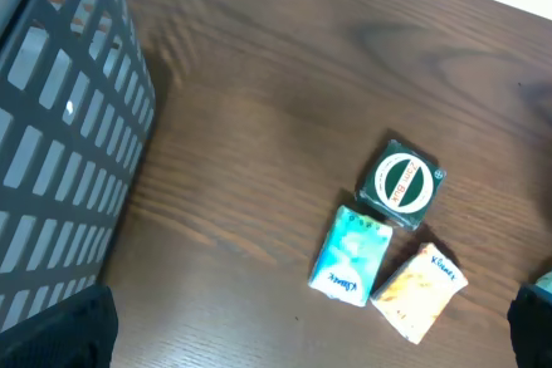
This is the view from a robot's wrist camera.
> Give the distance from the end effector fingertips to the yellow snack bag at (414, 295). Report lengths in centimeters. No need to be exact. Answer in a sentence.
The Euclidean distance from the gripper fingertips to the yellow snack bag at (414, 295) is 28 centimeters.
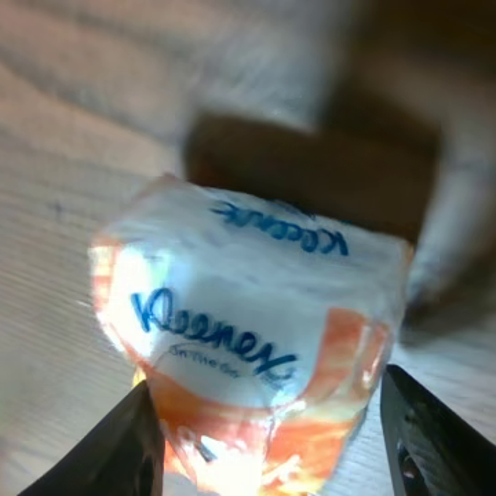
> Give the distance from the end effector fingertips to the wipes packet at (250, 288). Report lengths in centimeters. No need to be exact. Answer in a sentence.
The Euclidean distance from the gripper fingertips to the wipes packet at (250, 288) is 4 centimeters.
